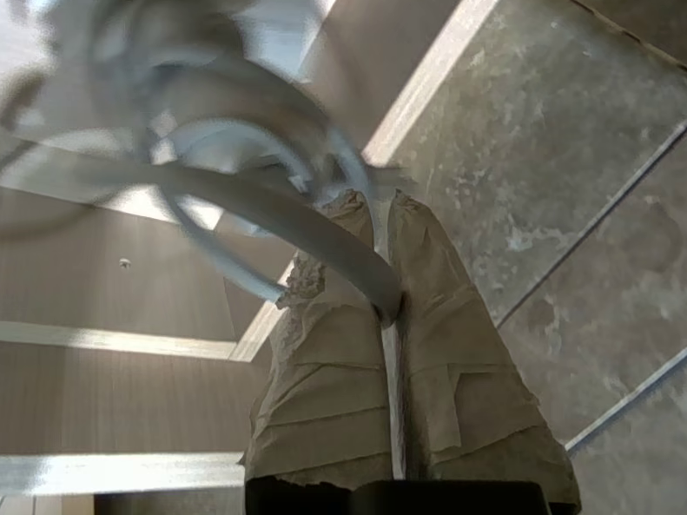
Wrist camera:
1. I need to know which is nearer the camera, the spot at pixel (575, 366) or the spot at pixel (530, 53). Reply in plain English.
It looks like the spot at pixel (575, 366) is nearer.
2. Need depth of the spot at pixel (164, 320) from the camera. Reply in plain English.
39.4 cm.
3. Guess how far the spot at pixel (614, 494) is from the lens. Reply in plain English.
Around 29.1 cm.
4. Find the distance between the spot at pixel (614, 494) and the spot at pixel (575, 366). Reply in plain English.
It comes to 6.7 cm.
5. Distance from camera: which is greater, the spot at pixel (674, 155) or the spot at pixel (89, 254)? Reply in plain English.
The spot at pixel (89, 254) lies farther out.
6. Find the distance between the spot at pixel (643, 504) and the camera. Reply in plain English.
27.9 cm or so.
